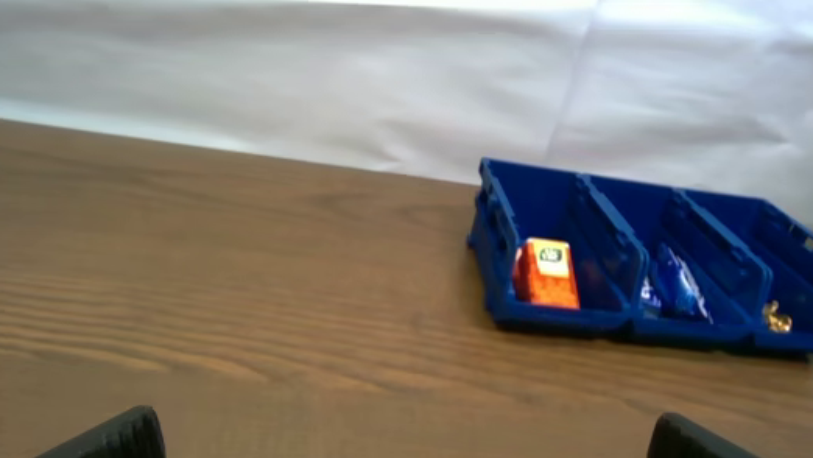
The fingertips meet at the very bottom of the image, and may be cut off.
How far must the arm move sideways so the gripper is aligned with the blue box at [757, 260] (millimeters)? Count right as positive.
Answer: +256
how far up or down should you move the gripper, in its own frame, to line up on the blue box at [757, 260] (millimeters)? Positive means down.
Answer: +98
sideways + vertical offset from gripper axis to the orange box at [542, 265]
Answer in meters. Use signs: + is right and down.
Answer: (+0.096, +0.108)
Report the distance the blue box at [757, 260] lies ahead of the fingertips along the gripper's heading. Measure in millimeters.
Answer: 284
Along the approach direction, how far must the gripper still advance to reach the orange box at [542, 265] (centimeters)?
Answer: 28.5
